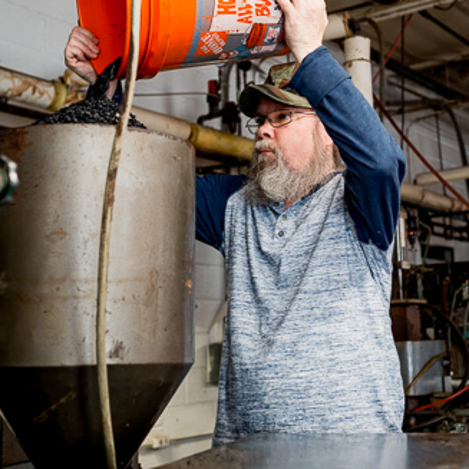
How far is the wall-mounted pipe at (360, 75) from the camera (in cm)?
331.4
